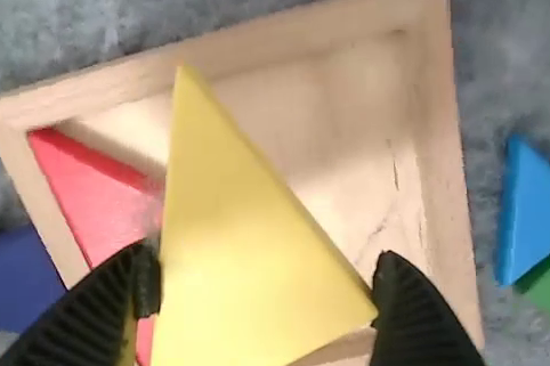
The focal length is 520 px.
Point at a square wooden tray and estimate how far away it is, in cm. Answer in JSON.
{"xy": [338, 84], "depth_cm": 14.1}
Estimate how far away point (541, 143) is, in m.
0.147
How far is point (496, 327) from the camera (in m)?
0.177
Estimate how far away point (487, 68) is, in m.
0.139
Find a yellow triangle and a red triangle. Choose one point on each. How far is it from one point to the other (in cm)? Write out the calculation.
Yellow triangle: at (259, 289), depth ≈ 11.6 cm
Red triangle: at (104, 198), depth ≈ 15.7 cm
Offset across the image ≈ 4.7 cm
Depth offset = 15.7 − 11.6 = 4.1 cm
Distance = √(offset across the image² + depth offset²) = √(4.7² + 4.1²) = 6.2 cm
